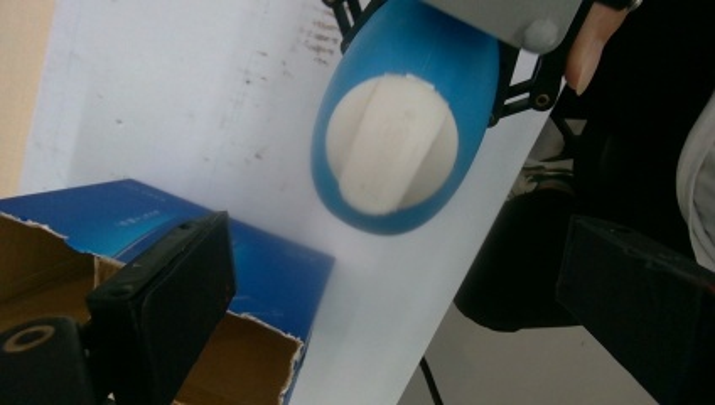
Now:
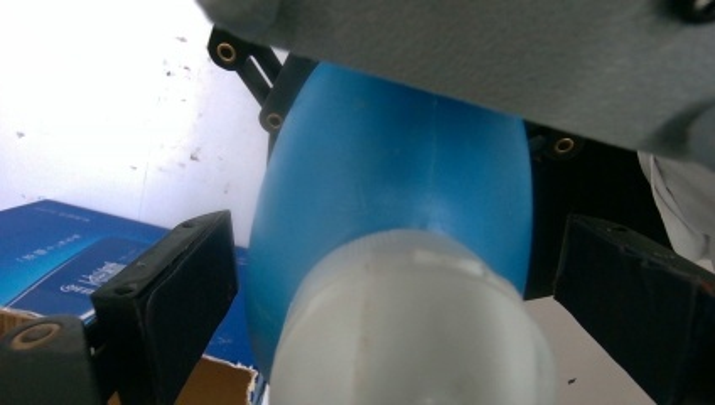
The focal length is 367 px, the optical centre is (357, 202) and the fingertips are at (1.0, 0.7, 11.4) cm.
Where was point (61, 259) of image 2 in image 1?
[146, 228]
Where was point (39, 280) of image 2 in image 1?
[132, 243]
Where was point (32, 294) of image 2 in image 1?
[129, 252]
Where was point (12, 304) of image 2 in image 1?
[117, 257]
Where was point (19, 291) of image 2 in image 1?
[118, 249]
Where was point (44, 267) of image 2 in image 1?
[135, 233]
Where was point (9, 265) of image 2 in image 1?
[107, 227]
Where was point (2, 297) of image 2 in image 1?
[107, 252]
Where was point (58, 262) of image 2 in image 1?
[144, 231]
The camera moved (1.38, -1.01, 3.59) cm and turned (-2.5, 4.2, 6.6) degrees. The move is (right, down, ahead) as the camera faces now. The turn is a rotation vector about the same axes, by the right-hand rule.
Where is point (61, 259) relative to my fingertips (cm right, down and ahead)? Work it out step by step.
Match in image 1: (146, 228)
Lens distortion: small
Corrected for the turn = (146, 228) rotated by (2.5, -4.2, -6.6) degrees = (113, 239)
Parallax in x = 113 − 61 = 52 px
Pixels from centre = 113 − 357 = -244 px
Depth = (focal length × move right − pixels from centre × move ahead) ÷ parallax = (367 × 1.38 − (-244) × 3.59) ÷ 52 = (506.46 − (-875.96)) ÷ 52 = 1382.42 ÷ 52 = 26.6 cm
Right of the camera ≈ -21.7 cm
Down from the camera ≈ 4.1 cm
Offset = (right, down, depth) − fingertips = (-21.7, 4.1, 26.6) − (1.0, 0.7, 11.4) = (-22.7, 3.4, 15.2) cm
Between the fingers? no
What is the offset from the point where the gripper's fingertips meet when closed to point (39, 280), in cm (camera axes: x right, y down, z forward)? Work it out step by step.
Match in image 1: (132, 243)
Lens distortion: small
Corrected for the turn = (132, 243) rotated by (2.5, -4.2, -6.6) degrees = (100, 257)
Parallax in x = 100 − 39 = 61 px
Pixels from centre = 100 − 357 = -257 px
Depth = (focal length × move right − pixels from centre × move ahead) ÷ parallax = (367 × 1.38 − (-257) × 3.59) ÷ 61 = (506.46 − (-922.63)) ÷ 61 = 1429.09 ÷ 61 = 23.4 cm
Right of the camera ≈ -20.5 cm
Down from the camera ≈ 5.0 cm
Offset = (right, down, depth) − fingertips = (-20.5, 5.0, 23.4) − (1.0, 0.7, 11.4) = (-21.5, 4.3, 12.0) cm
Between the fingers? no
